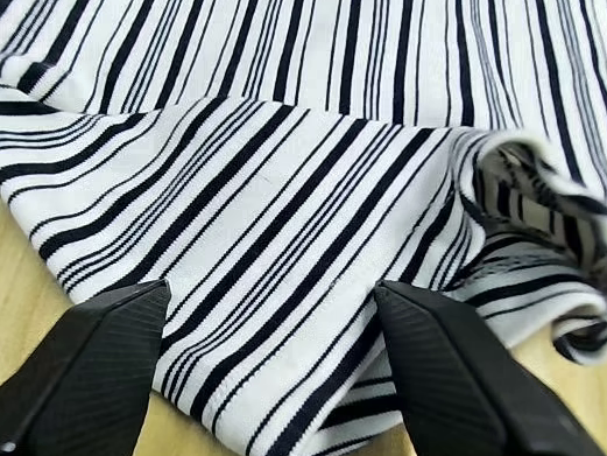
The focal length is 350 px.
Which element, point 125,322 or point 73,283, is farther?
point 73,283

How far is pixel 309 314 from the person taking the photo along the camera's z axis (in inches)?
3.87

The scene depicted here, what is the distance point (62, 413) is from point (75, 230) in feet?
0.251

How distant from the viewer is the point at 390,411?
0.089 meters

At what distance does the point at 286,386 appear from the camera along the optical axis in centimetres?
8.7

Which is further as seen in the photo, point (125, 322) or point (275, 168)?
point (275, 168)

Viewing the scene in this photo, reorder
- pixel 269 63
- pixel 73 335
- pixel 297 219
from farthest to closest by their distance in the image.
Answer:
1. pixel 269 63
2. pixel 297 219
3. pixel 73 335

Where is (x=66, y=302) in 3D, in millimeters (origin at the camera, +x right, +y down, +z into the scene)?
(-77, 24, 108)

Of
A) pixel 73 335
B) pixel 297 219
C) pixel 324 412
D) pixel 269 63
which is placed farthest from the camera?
pixel 269 63

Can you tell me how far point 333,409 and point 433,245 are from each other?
0.056 metres

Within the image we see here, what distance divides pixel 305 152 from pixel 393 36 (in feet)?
0.227

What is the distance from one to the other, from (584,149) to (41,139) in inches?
7.58

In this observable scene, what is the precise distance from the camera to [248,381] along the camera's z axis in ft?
0.289

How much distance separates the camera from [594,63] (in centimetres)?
15.1

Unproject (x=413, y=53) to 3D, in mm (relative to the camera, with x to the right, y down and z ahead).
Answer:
(43, -69, 154)

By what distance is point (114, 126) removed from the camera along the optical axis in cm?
13.2

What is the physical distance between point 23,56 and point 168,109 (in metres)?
0.058

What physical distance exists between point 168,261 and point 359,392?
68mm

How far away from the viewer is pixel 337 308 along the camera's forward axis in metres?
0.099

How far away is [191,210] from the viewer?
0.378ft

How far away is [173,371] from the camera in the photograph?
0.091 metres

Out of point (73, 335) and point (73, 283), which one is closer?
point (73, 335)

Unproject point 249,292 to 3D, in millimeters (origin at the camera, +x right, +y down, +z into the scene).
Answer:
(-16, 19, 102)
